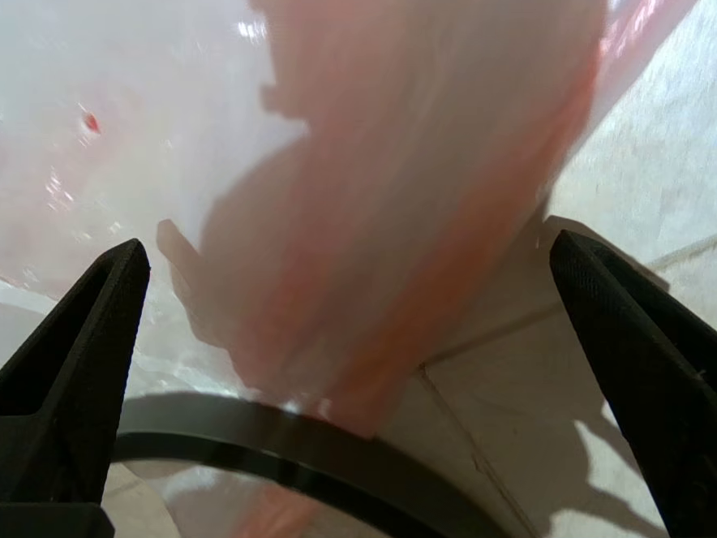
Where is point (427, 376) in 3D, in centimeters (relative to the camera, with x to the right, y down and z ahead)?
(2.4, 3.9, 19.7)

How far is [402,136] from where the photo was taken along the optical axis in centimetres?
14.7

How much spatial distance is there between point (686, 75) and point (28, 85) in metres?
0.203

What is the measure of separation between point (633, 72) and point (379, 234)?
0.262ft

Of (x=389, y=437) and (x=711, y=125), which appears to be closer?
(x=711, y=125)

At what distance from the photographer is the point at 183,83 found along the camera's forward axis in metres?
0.159

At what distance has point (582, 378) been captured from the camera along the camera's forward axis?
185mm

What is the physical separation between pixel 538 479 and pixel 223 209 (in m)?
0.152

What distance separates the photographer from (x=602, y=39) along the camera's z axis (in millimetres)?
144

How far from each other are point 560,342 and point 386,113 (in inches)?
3.77

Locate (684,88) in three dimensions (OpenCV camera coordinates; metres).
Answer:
(0.085, -0.047, 0.148)

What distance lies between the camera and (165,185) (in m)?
0.172

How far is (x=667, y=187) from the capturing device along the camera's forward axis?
15.9 cm

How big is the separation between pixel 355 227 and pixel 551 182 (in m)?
0.061

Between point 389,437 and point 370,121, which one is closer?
point 370,121

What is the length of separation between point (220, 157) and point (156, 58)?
3.7 centimetres

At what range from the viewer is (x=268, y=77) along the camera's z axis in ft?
0.490

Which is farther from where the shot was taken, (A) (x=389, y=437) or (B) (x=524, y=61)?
(A) (x=389, y=437)

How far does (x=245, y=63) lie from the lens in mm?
150

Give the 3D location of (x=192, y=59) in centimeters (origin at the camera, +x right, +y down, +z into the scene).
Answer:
(-5.0, -6.4, 15.6)

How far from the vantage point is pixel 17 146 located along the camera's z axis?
0.181 metres
